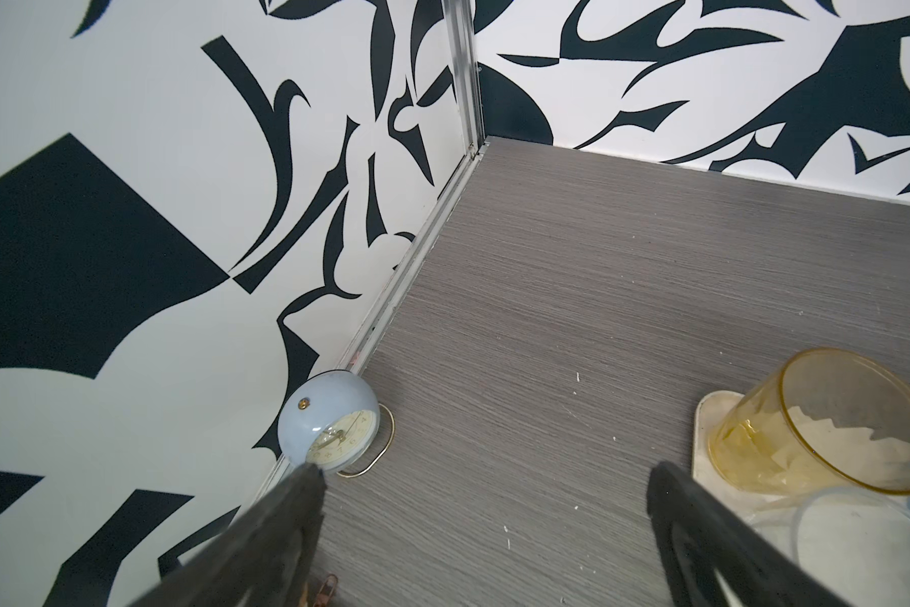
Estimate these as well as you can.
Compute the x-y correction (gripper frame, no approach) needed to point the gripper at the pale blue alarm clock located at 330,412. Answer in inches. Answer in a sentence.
The alignment correction needed for the pale blue alarm clock located at 330,412 in the gripper's frame is 5.0 in to the left and 5.1 in down.
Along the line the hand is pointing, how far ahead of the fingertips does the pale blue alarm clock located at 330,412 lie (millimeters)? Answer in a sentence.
Moving straight along its axis, the tool tip reaches the level of the pale blue alarm clock located at 330,412 after 157 mm.
